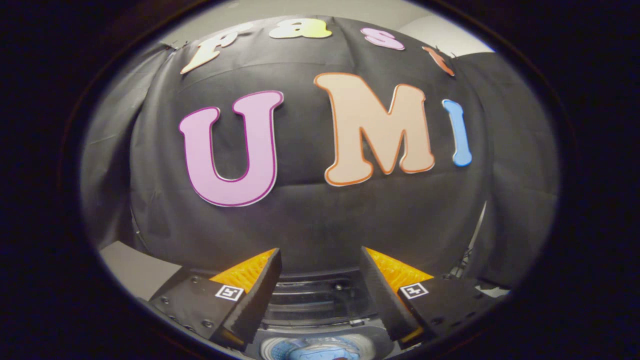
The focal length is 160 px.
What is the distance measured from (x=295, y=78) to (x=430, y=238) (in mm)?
653

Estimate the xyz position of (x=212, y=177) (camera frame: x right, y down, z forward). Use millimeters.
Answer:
(-267, -26, 328)

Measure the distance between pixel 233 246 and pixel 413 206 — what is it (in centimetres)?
50.1

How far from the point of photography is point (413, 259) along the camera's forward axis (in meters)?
0.430

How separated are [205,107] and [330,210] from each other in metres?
0.446

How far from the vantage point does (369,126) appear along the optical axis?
0.344 meters

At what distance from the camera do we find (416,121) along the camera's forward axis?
35.9 centimetres

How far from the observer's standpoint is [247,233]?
14.16 inches

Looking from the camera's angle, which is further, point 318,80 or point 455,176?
point 455,176

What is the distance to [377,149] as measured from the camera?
356 mm

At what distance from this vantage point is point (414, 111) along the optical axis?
355 mm

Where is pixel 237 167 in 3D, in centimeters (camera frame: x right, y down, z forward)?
(-19.4, -5.0, 33.3)

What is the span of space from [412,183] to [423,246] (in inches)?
9.86

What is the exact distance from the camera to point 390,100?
0.344m

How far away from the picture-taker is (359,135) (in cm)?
34.5

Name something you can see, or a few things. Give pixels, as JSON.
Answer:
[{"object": "washing machine", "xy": [315, 305]}]
